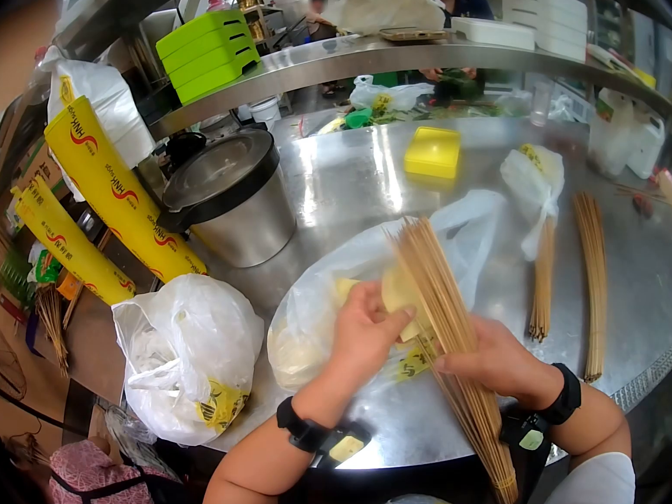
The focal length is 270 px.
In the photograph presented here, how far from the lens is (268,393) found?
1.084 ft

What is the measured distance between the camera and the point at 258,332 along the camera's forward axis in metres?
0.365

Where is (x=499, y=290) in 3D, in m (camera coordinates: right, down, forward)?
(0.272, 0.067, 0.383)

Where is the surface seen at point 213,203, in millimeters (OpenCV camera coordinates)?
(-171, -66, 341)

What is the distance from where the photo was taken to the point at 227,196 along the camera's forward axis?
349 mm

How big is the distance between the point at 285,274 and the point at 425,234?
0.281m

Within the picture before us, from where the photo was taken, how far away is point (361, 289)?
0.984ft

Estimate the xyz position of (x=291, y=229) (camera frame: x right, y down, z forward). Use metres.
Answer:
(-0.086, -0.043, 0.511)

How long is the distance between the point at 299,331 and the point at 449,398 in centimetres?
20.3

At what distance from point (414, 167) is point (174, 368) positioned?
1.842 ft

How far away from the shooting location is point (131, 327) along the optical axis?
0.983 ft

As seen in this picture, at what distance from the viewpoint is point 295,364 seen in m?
0.317

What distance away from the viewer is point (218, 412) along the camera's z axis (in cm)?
26.0

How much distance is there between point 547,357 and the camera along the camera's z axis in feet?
0.874

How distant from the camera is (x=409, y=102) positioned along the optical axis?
3.399ft
